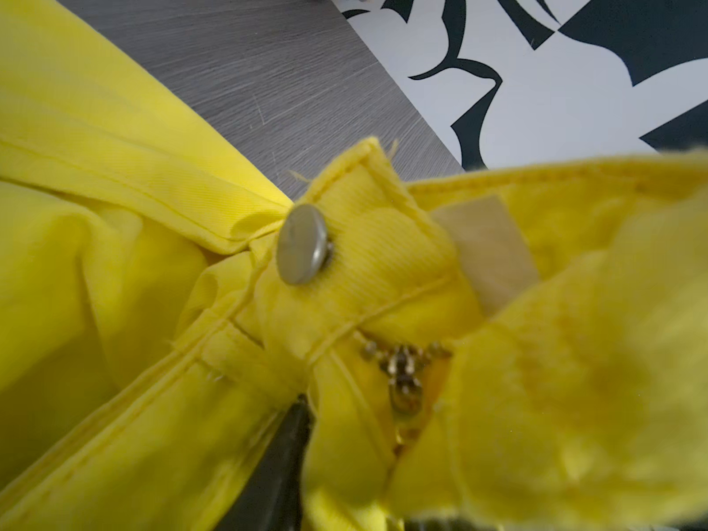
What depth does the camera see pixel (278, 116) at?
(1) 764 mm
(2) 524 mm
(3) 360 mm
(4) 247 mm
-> (4)
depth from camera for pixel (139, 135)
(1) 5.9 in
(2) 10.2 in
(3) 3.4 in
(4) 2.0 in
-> (1)
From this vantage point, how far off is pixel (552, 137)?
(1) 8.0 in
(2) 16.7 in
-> (2)
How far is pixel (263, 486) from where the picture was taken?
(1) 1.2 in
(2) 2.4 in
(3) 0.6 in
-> (2)
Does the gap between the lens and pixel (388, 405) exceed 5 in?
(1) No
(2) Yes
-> (1)
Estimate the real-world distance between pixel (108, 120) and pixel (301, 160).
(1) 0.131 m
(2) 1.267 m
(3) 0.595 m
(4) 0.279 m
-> (1)
